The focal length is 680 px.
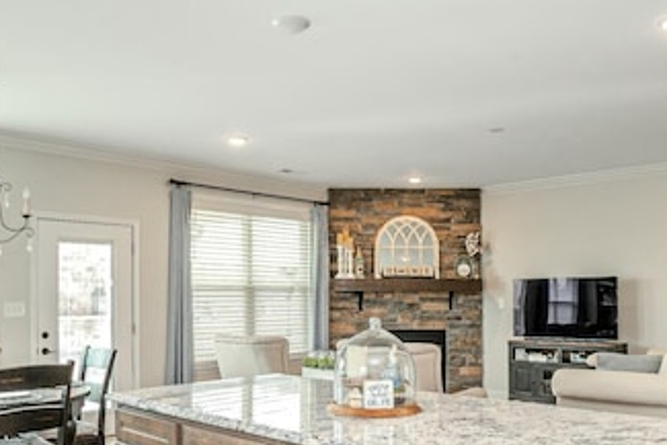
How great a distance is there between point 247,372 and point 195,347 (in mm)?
933

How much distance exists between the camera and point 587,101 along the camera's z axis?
4.76 m

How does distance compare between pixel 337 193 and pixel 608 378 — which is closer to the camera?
pixel 608 378

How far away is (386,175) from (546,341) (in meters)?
2.60

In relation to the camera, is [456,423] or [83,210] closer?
[456,423]

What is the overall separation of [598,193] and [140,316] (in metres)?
5.09

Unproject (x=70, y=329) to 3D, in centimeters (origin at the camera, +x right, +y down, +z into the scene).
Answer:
(-233, 96, 595)

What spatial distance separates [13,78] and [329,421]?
314 centimetres

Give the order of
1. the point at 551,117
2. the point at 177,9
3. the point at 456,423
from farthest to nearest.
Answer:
the point at 551,117, the point at 177,9, the point at 456,423

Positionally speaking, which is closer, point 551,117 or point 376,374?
point 376,374

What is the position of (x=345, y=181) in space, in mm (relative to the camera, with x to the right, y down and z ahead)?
(144, -454, 7998)

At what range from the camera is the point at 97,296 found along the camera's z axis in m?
6.17

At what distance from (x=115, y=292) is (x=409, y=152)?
3027 millimetres

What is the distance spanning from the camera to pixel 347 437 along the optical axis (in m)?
1.99

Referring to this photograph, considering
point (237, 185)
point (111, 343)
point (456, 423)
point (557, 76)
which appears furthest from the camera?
point (237, 185)

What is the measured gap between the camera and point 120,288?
6.30 meters

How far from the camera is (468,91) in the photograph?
14.9 ft

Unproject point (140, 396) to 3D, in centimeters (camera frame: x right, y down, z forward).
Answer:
(-83, 75, 285)

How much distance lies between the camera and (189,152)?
641 centimetres

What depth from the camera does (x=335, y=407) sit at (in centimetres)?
243

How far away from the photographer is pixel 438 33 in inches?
140

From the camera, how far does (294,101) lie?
4753 millimetres

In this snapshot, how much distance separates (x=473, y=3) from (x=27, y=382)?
282 centimetres
